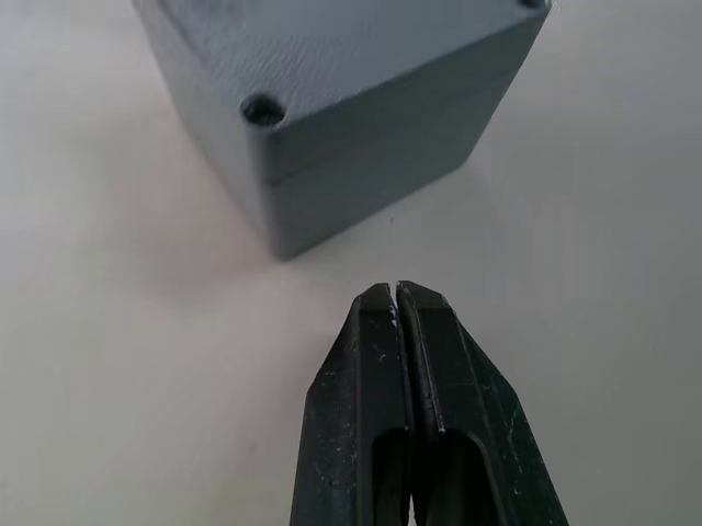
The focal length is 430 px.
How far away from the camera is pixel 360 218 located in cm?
13.4

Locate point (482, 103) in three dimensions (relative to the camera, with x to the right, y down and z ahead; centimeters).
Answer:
(3.5, -4.2, 11.4)

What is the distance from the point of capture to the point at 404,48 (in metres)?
0.084

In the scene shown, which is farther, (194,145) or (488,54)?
(194,145)

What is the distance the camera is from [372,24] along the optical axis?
0.086m

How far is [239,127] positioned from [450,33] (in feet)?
0.154

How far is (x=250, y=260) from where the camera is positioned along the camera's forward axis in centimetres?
12.9

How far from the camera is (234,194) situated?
126mm

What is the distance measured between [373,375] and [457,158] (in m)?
0.094

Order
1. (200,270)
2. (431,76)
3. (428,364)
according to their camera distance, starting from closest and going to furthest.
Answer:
(428,364)
(431,76)
(200,270)

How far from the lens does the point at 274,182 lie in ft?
0.297

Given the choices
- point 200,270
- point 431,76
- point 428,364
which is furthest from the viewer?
point 200,270

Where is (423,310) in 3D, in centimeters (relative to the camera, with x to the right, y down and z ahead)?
(1.3, 0.8, 7.4)

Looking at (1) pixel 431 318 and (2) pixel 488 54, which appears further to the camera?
(2) pixel 488 54

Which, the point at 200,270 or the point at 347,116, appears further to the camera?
the point at 200,270

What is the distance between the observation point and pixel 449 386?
61 mm

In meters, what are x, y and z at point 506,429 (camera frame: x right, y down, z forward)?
(0.021, 0.023, 0.058)

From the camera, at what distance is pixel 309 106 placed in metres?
0.077

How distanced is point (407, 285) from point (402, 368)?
0.021m

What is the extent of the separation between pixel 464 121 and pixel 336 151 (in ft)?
0.148

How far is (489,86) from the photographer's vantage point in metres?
0.108
